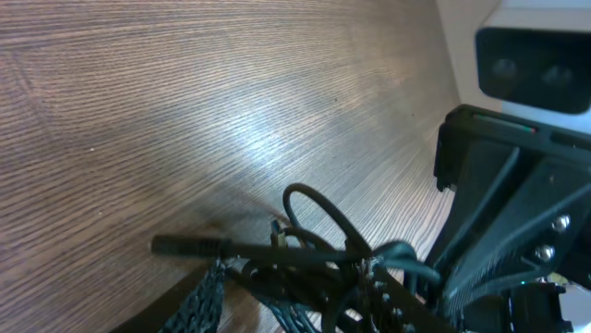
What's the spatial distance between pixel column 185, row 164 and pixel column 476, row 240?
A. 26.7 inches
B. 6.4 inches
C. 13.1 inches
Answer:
B.
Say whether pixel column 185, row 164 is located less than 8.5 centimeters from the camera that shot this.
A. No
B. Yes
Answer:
A.
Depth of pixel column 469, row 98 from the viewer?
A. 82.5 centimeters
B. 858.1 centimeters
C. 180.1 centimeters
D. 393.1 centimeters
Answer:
A.
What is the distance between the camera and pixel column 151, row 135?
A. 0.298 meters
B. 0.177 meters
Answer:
B.
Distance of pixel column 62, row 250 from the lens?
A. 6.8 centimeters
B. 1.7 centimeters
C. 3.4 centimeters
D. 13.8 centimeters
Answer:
D.
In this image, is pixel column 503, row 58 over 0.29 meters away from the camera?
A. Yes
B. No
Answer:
B.
